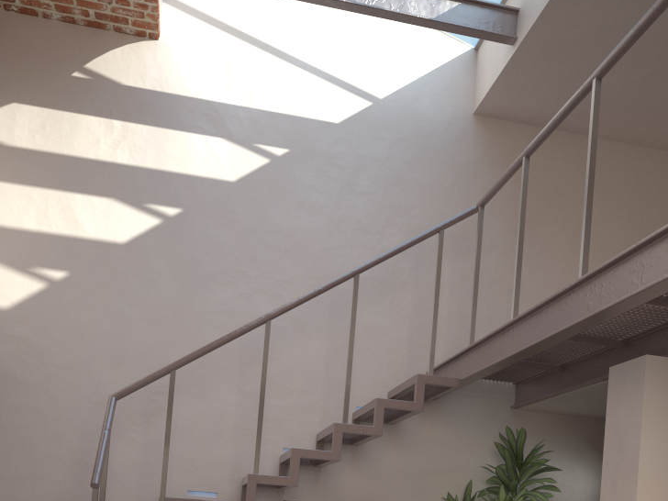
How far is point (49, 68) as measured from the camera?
6.51 m

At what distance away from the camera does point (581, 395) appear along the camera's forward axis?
17.7 feet

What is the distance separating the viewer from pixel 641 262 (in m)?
3.25

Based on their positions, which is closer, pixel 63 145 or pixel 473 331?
pixel 473 331

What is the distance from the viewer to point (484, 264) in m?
6.60

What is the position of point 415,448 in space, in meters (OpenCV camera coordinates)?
(0.60, 1.43, 6.11)

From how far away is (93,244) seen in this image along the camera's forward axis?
6.20 meters

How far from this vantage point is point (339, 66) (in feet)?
22.5

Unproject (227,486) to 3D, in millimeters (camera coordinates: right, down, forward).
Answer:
(-783, 1644, 5827)

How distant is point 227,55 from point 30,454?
319cm

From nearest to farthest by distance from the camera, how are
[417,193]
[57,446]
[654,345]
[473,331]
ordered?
[654,345] → [473,331] → [57,446] → [417,193]

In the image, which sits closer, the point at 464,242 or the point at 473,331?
the point at 473,331

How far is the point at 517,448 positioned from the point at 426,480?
74 cm

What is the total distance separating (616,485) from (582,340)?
0.89 metres

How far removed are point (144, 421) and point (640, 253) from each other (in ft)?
12.5

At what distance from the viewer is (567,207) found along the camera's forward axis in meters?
6.84

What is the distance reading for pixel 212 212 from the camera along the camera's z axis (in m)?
6.39

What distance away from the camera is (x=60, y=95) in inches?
254

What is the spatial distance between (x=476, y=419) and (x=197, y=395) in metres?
2.09

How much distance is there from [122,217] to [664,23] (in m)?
3.76

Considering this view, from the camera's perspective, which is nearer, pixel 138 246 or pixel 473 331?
pixel 473 331

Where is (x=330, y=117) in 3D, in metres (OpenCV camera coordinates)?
(-0.01, -0.94, 6.73)

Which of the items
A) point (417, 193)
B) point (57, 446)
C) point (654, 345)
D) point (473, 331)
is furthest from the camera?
point (417, 193)
